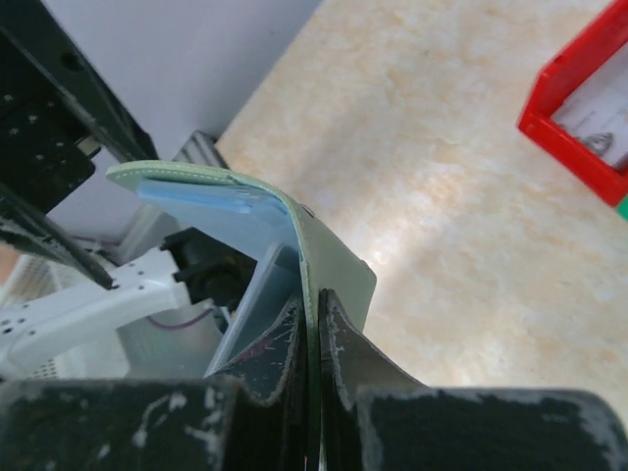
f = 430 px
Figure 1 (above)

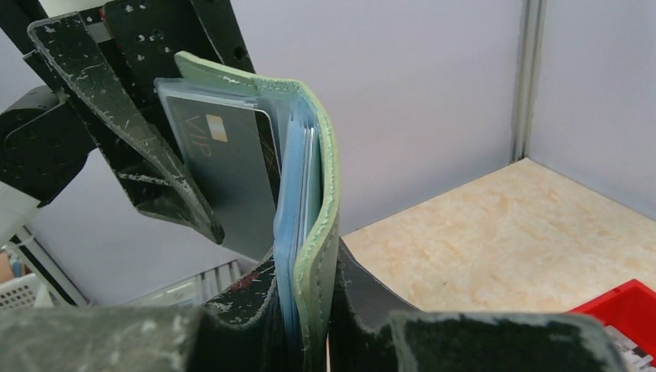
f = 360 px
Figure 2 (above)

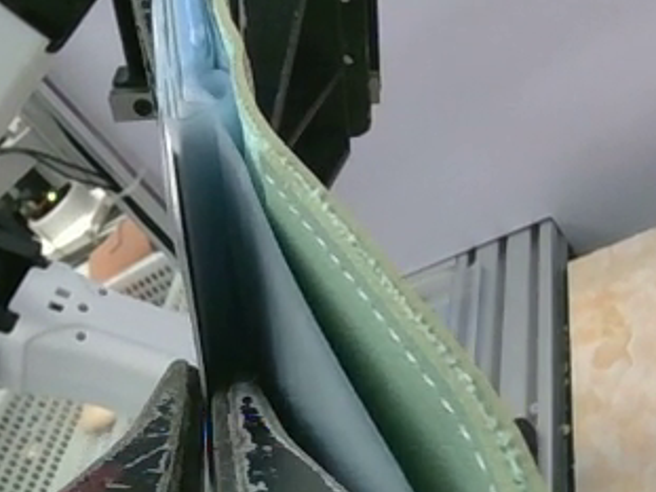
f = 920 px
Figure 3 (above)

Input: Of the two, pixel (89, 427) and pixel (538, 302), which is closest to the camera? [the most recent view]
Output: Pixel (538, 302).
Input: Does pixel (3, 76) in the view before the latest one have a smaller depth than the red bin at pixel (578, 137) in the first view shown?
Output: No.
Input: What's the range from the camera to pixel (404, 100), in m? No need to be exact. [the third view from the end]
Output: 0.53m.
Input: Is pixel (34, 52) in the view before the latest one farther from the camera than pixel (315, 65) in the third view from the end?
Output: No.
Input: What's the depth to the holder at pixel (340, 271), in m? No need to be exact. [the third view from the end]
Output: 0.16m.
